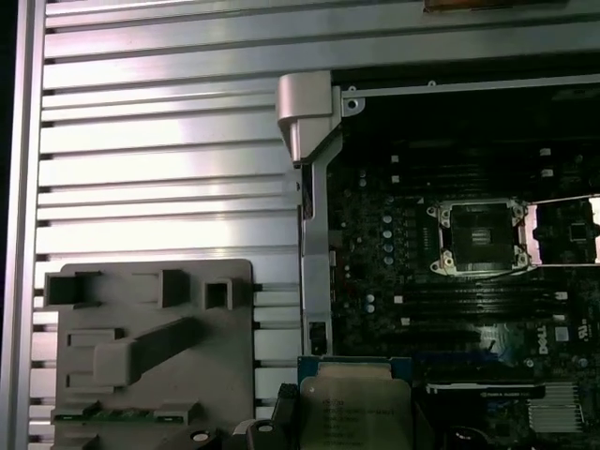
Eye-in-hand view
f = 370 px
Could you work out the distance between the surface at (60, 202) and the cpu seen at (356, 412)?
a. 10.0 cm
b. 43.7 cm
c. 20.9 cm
b

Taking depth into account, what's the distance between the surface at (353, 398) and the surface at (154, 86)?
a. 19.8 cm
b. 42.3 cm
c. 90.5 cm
b

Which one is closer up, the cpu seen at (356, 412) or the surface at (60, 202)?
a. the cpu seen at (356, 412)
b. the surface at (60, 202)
a

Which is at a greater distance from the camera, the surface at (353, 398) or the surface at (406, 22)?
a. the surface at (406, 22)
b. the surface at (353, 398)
a

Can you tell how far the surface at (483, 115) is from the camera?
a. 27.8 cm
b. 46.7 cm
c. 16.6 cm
a

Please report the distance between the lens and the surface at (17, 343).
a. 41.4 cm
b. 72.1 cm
a

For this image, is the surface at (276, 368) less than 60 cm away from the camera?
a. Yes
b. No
a

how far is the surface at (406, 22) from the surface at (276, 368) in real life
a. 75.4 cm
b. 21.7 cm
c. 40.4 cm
c

